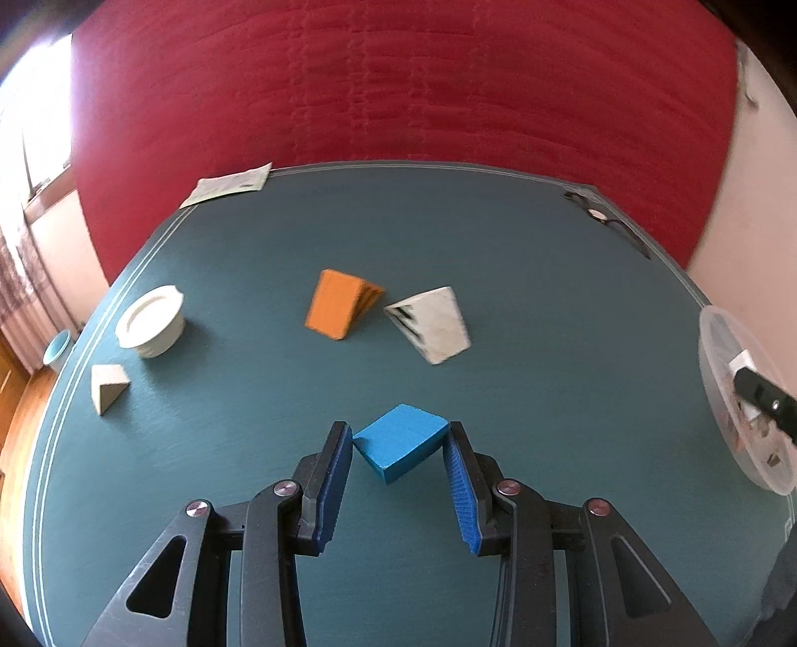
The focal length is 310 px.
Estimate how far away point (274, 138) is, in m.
0.41
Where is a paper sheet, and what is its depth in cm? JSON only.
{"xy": [228, 184], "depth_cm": 38.0}
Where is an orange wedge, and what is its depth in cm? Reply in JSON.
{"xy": [336, 304], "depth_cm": 19.1}
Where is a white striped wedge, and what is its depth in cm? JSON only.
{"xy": [436, 324], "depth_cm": 18.2}
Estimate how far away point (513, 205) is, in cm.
35.1
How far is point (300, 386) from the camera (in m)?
0.17
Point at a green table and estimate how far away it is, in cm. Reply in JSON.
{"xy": [548, 324], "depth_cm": 21.1}
